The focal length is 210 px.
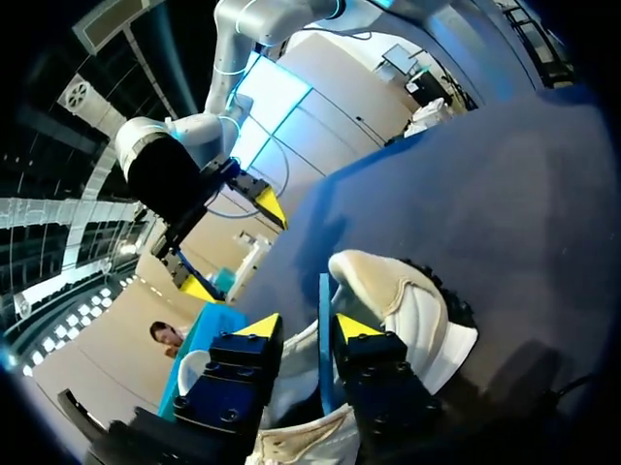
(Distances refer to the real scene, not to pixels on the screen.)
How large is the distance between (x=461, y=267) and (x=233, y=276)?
1.934m

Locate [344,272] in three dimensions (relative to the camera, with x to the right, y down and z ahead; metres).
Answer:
(0.019, 0.019, 0.106)

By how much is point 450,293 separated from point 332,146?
2260 millimetres

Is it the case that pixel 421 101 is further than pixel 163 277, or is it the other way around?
pixel 163 277

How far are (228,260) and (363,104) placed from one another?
8.138 ft

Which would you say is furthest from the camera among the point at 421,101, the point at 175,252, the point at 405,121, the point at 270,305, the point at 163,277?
the point at 405,121

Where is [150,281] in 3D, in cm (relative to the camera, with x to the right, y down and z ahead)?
(-200.9, 56.2, 200.5)

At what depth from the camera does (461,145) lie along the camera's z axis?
0.767 feet

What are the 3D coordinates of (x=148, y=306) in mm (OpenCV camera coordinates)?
(-1940, 843, 1830)

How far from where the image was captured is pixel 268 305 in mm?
522

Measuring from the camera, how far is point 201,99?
439.4 cm

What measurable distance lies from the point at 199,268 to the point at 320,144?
6.437ft

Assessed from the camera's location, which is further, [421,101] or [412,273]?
[421,101]

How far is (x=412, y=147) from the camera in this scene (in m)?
0.370

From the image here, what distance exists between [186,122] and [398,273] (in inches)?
15.28

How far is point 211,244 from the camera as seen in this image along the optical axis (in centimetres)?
208.3

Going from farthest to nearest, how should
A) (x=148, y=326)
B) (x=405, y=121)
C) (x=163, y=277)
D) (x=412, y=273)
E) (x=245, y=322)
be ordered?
1. (x=405, y=121)
2. (x=163, y=277)
3. (x=148, y=326)
4. (x=245, y=322)
5. (x=412, y=273)

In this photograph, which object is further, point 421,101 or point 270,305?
point 421,101

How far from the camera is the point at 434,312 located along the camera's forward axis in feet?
0.306

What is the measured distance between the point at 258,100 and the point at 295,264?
1458 millimetres

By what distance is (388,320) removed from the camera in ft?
0.285

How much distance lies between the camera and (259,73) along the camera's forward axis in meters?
1.203

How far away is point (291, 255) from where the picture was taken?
62.1 cm
